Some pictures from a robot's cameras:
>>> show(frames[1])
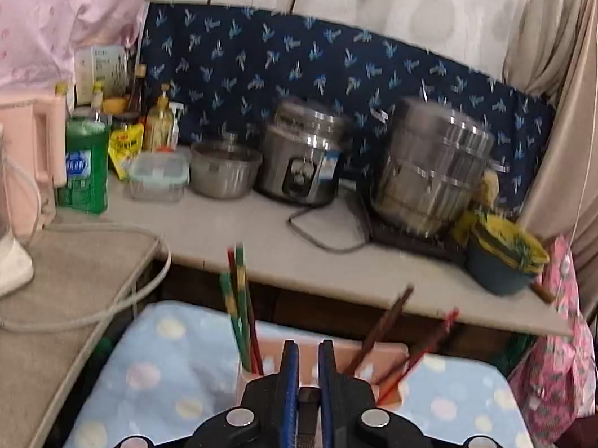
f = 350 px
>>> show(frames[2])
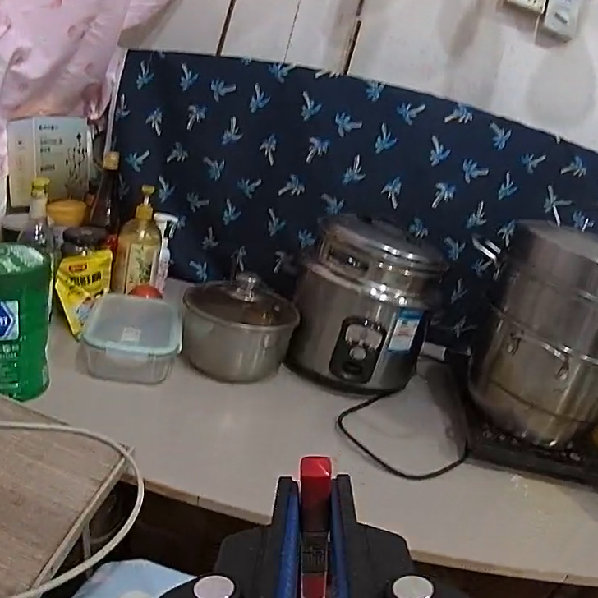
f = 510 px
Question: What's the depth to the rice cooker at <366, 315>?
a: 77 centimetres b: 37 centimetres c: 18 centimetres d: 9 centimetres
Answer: a

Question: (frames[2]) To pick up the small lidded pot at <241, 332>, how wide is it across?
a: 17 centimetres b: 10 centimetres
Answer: a

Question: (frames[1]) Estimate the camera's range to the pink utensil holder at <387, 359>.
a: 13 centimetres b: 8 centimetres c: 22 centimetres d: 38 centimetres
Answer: d

